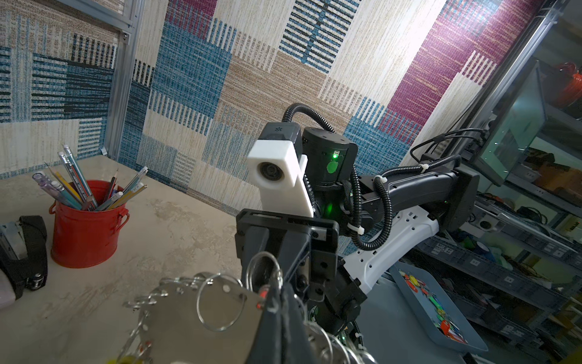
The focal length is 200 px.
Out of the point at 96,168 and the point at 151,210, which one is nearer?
the point at 151,210

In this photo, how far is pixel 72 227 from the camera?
0.325 m

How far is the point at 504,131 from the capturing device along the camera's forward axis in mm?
499

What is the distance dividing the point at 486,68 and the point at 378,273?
637 millimetres

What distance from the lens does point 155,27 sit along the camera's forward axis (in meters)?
0.597

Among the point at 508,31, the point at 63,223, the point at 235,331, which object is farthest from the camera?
the point at 508,31

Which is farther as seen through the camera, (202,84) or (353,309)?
(202,84)

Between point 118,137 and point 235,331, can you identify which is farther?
point 118,137

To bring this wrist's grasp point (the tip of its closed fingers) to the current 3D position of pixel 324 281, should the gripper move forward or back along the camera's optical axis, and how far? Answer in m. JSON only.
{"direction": "forward", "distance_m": 0.092}

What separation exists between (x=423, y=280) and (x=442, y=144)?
534 mm

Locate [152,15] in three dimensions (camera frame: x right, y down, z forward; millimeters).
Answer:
(-364, -433, 588)

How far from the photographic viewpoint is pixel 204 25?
1.917 feet

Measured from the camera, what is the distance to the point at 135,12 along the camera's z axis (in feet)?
1.897

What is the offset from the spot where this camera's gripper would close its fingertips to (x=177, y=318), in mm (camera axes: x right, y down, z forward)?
(-52, 18, 12)

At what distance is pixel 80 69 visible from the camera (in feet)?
1.732

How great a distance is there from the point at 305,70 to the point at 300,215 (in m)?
0.519

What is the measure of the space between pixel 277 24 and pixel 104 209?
578 mm

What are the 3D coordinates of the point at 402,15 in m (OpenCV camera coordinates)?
(0.331, -0.402, 0.545)

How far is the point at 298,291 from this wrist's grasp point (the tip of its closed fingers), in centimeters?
9.7

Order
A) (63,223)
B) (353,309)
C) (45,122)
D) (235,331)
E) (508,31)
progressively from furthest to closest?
(508,31), (45,122), (353,309), (63,223), (235,331)

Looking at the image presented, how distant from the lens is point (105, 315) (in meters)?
0.317

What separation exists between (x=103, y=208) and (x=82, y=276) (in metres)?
0.122

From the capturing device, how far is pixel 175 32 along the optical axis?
0.596 meters

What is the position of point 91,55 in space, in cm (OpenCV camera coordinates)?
(-49.6, -29.8, 53.7)

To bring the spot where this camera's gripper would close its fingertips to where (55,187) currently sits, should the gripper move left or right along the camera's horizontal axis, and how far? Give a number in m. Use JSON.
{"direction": "left", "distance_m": 0.311}

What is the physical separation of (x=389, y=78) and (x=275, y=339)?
2.275 feet

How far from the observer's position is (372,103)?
61.5 centimetres
